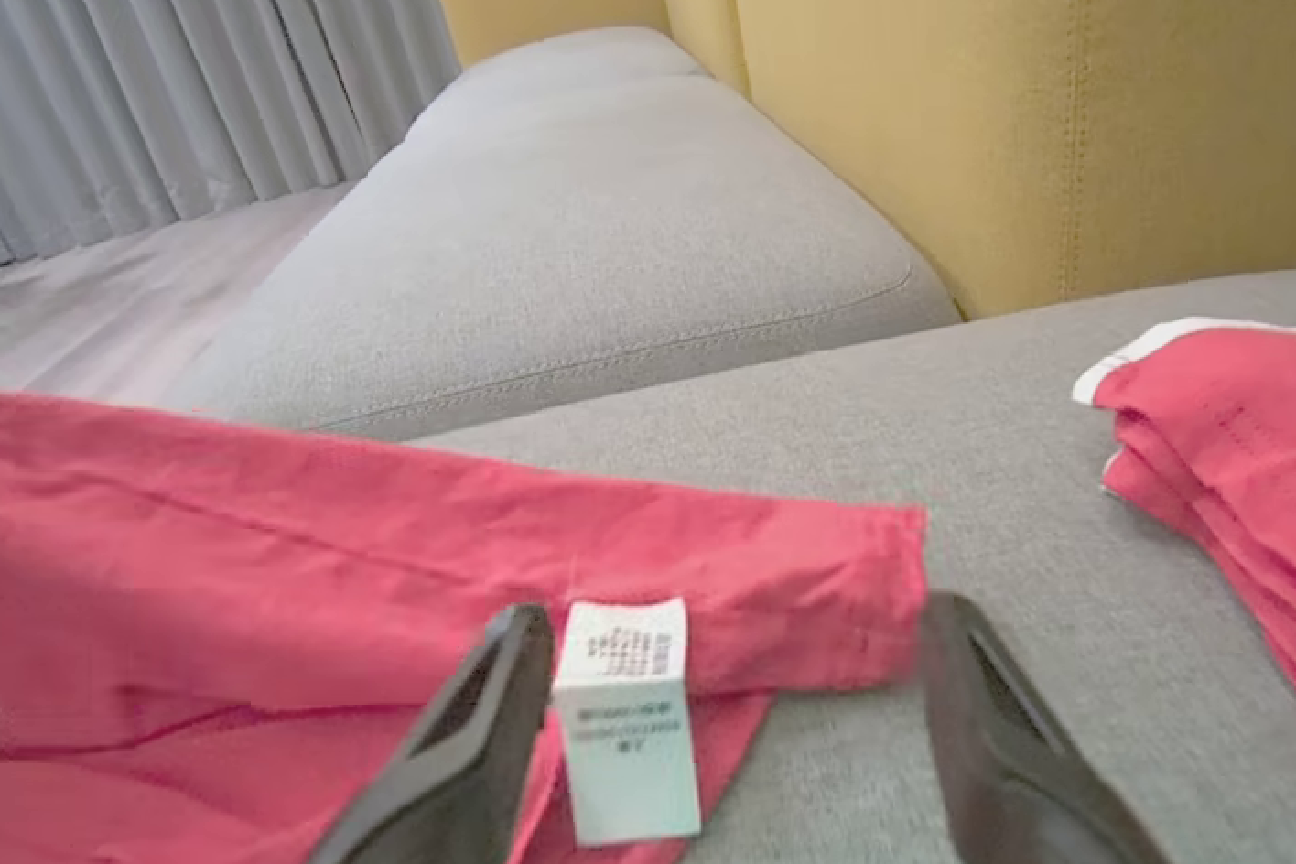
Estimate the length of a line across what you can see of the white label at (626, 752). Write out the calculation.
Real size: about 4.7 cm
Edge pixels: (616, 607), (633, 842)
Apparent size = sqrt((633 - 616)^2 + (842 - 607)^2) = 236 px
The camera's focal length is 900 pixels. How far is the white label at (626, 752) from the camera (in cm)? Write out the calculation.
Distance from the camera = focal length * real size / apparent size = 900 * 4.7 / 236 = 17.9 cm
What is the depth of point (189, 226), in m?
3.161
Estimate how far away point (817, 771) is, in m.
0.189
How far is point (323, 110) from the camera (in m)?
3.188
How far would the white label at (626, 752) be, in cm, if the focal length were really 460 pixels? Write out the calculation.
Distance from the camera = focal length * real size / apparent size = 460 * 4.7 / 236 = 9.2 cm
